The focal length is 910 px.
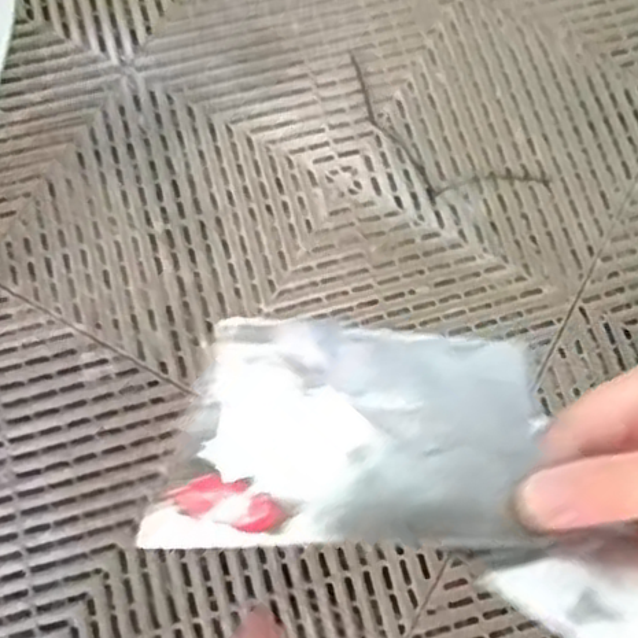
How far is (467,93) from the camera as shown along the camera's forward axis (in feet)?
2.423

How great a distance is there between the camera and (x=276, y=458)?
293 millimetres

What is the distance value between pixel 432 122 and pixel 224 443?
0.500 metres

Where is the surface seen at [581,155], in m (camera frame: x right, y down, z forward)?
(0.211, -0.132, 0.722)

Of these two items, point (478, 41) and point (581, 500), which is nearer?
point (581, 500)

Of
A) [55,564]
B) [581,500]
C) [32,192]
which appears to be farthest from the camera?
[32,192]

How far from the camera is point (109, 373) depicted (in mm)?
674

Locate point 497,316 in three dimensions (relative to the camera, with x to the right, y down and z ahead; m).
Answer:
(0.136, -0.002, 0.687)

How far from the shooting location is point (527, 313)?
688 millimetres

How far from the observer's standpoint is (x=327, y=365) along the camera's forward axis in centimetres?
30.8

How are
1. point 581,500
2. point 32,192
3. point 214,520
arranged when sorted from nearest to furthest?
point 214,520 < point 581,500 < point 32,192

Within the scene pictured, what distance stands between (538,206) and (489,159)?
0.054 m

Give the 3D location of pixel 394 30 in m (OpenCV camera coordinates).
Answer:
(0.064, -0.242, 0.762)

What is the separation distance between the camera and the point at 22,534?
641 mm

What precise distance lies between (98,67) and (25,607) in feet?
1.357

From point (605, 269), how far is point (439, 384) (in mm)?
419

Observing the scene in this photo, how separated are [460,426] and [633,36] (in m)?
0.560

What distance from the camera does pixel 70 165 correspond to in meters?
0.719

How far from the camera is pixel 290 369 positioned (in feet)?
0.999

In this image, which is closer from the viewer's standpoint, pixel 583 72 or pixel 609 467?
pixel 609 467

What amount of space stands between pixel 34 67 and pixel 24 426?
0.291m

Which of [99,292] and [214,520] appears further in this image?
[99,292]

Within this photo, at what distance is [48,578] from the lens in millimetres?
635
